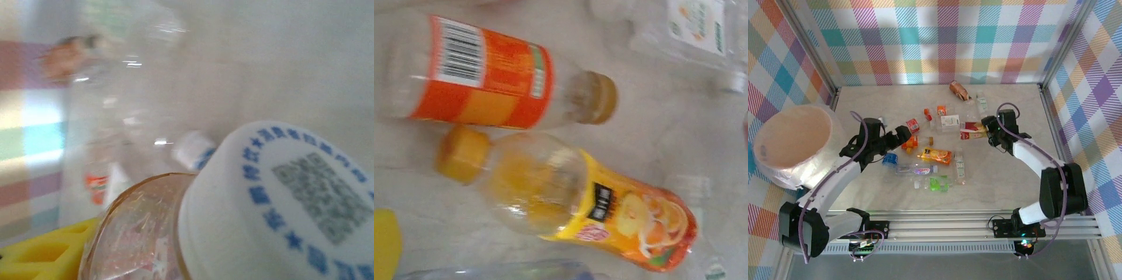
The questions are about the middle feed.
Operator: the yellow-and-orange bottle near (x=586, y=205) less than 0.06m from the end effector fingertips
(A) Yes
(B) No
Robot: B
